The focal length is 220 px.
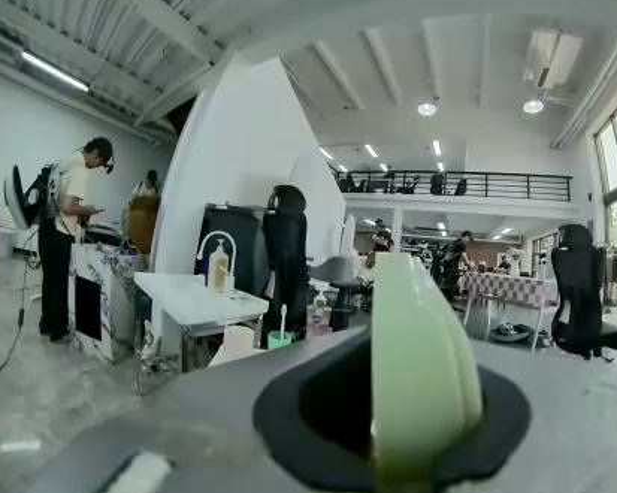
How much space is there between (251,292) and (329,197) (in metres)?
3.205

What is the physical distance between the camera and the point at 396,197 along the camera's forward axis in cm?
605.5

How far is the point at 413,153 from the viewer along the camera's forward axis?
21.364 feet

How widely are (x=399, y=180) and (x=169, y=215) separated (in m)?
6.504

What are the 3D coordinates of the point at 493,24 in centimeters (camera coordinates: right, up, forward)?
(336.3, 444.4, 211.9)

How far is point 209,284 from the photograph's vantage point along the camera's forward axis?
1341 mm

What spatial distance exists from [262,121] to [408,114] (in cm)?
551.4

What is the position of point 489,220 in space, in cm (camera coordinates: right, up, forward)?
(524.8, 63.9, 518.9)

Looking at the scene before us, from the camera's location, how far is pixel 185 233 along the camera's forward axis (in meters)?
1.713

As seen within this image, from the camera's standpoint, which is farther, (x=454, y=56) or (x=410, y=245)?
(x=410, y=245)

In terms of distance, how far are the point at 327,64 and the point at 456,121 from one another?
415.8 cm

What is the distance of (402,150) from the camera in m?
6.507

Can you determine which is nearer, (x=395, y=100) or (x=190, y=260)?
(x=190, y=260)

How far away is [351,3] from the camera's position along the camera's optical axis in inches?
36.50

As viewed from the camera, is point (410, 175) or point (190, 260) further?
point (410, 175)

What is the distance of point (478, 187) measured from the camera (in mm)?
4841

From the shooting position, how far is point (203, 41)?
1671 millimetres

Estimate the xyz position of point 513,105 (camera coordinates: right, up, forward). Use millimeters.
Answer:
(5580, 3974, 3812)

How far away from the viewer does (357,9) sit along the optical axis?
93.1cm

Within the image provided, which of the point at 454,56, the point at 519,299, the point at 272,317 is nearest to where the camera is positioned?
the point at 272,317

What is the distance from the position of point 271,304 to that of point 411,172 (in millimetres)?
6280

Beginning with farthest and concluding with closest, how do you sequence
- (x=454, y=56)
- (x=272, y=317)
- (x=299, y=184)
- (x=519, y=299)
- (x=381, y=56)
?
(x=381, y=56) > (x=454, y=56) > (x=299, y=184) > (x=519, y=299) > (x=272, y=317)

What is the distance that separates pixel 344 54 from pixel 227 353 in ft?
22.262
